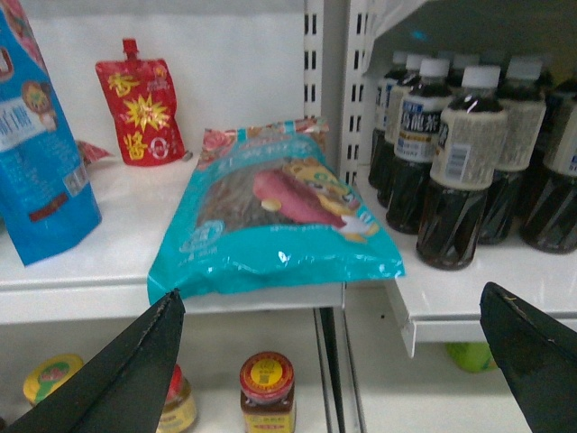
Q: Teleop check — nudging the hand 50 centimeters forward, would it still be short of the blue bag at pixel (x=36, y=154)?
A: No
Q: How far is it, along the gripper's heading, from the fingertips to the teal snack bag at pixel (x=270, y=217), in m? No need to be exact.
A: About 0.20 meters.
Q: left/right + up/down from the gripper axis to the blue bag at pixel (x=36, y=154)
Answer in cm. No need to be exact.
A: Aligning the claw with the blue bag at pixel (x=36, y=154) in the gripper's frame takes 24 centimeters to the left and 4 centimeters down.
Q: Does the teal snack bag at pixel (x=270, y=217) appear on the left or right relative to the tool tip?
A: Confirmed: left.
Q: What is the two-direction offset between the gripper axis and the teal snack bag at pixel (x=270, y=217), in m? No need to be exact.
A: The alignment correction needed for the teal snack bag at pixel (x=270, y=217) in gripper coordinates is 0.03 meters to the left and 0.09 meters down.
